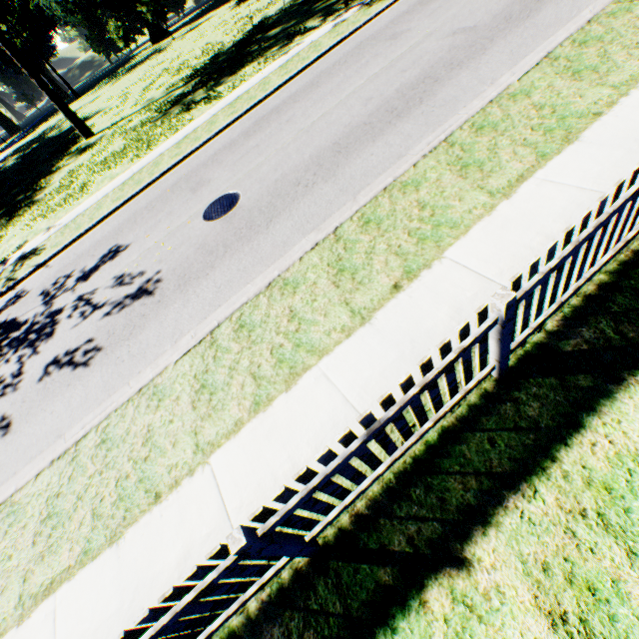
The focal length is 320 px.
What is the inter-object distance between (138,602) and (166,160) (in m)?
13.2

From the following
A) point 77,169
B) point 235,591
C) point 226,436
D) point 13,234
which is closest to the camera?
point 235,591

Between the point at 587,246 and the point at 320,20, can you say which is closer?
the point at 587,246

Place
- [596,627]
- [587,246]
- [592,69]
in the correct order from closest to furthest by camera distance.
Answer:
[596,627] → [587,246] → [592,69]

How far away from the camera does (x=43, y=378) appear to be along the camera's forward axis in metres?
6.72

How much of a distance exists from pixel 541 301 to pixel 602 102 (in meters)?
4.22

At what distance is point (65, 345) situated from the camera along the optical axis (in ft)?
23.5

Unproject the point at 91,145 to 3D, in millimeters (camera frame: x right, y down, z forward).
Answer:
(-15073, -11511, 21109)

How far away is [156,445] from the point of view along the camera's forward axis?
4.37 m

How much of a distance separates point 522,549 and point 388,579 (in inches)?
43.1

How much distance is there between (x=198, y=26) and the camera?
42.9m

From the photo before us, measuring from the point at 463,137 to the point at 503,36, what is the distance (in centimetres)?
421

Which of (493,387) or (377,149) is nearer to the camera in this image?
(493,387)

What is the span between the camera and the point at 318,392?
387cm

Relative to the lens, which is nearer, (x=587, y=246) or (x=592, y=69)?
(x=587, y=246)

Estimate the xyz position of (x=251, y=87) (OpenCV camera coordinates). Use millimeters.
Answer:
(-2865, -9723, 13383)

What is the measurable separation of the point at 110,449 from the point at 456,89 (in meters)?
9.42

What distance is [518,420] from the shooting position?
2.99 meters

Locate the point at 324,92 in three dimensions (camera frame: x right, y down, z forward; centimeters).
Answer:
(17, -704, 991)

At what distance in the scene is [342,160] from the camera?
7.07m

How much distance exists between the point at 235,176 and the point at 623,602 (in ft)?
32.8

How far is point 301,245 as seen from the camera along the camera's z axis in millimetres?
5902

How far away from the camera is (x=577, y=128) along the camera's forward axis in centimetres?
469
